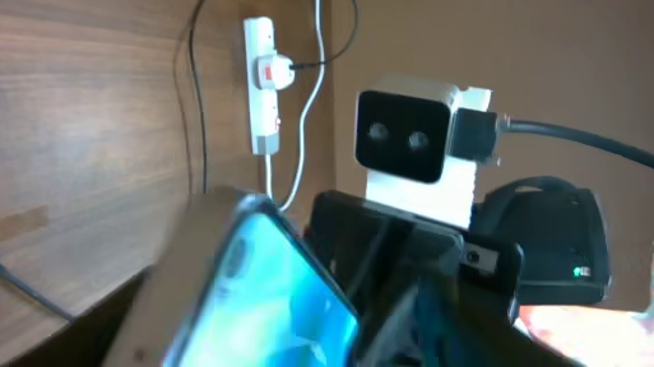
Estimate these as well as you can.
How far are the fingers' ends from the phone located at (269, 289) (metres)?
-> 0.019 m
